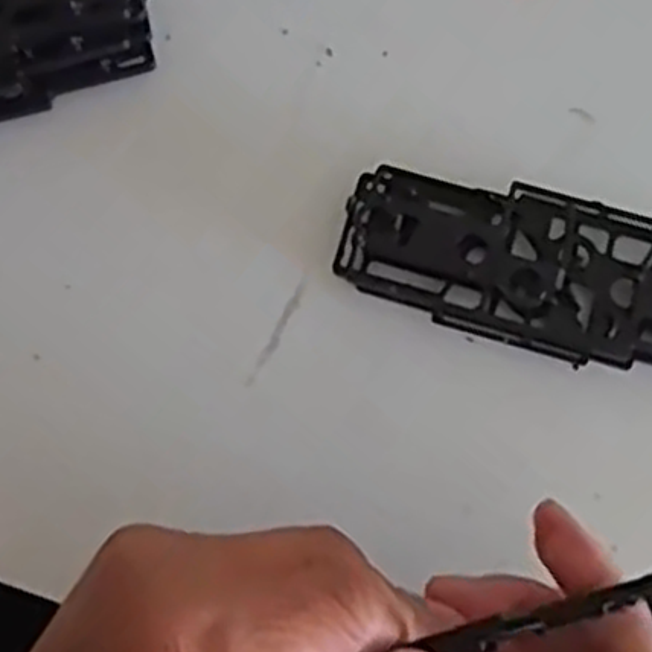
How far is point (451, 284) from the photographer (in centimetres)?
32.3

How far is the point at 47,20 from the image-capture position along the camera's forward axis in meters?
0.321

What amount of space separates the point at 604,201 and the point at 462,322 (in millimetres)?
57

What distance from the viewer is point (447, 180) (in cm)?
32.9

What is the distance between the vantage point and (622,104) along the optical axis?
1.115 feet

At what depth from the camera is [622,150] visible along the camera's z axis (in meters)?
0.337

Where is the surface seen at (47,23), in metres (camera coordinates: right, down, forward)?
(-0.085, -0.093, 0.321)

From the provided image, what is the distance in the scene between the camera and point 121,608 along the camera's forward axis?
0.787ft

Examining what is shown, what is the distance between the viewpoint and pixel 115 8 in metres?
0.322

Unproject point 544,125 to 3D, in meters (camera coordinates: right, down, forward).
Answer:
(0.070, -0.065, 0.337)

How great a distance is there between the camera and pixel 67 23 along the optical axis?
32.1cm

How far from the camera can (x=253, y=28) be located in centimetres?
35.0

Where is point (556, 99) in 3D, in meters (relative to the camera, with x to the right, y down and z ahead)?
(0.075, -0.074, 0.340)

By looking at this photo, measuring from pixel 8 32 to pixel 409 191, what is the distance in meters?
0.132
